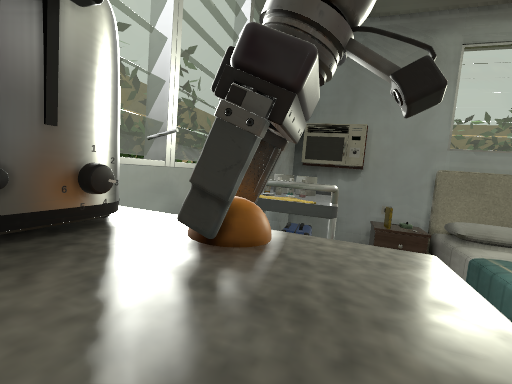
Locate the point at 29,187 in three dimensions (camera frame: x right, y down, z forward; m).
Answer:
(-0.139, -0.003, 0.160)

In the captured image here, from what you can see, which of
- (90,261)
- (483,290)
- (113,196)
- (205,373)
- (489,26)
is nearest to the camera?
(205,373)

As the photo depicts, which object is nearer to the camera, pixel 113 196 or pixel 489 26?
pixel 113 196

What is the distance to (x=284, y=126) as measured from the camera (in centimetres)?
16.1

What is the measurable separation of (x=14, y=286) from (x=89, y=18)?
18.6 centimetres

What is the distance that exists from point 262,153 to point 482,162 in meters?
2.82

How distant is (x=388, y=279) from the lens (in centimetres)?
14.5

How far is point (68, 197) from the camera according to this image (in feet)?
0.60

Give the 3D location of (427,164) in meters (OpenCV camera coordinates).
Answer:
(1.578, -0.253, 2.388)

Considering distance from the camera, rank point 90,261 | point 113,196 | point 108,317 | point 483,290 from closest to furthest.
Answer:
point 108,317 → point 90,261 → point 113,196 → point 483,290

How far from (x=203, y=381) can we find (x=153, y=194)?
0.79m

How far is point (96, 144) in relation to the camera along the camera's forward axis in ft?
0.66

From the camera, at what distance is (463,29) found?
7.372ft

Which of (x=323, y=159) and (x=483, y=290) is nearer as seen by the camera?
(x=483, y=290)

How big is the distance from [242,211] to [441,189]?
8.772ft

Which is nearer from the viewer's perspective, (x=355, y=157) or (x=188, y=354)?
(x=188, y=354)

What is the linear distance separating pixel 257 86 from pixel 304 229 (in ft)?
6.44

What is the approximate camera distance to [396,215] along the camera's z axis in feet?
8.18

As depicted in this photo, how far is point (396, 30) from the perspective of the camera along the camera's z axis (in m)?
2.41

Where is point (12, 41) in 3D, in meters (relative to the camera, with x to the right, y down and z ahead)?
(-0.137, -0.085, 0.146)

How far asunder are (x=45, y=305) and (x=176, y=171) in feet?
2.71

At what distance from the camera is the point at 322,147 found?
2.48 m

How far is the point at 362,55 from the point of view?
0.556 feet
